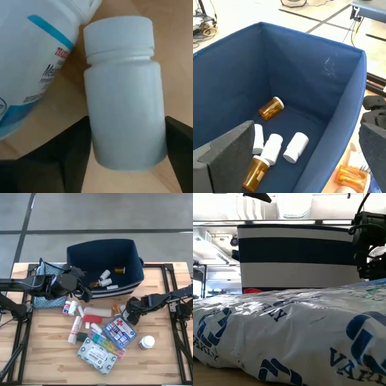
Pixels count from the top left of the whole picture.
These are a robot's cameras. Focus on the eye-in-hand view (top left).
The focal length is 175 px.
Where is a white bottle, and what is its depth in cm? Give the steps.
Pixel: (125, 91)
Edges: (116, 16), (131, 170)
Size in pixels = √((131 − 116)² + (170 − 16)²) = 155 px
Actual size ≈ 7.4 cm
Depth = focal length × actual size ÷ size in pixels = 175 × 7.4 ÷ 155 = 8.4 cm
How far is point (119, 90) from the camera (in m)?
0.081
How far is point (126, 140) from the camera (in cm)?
8.4
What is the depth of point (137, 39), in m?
0.082
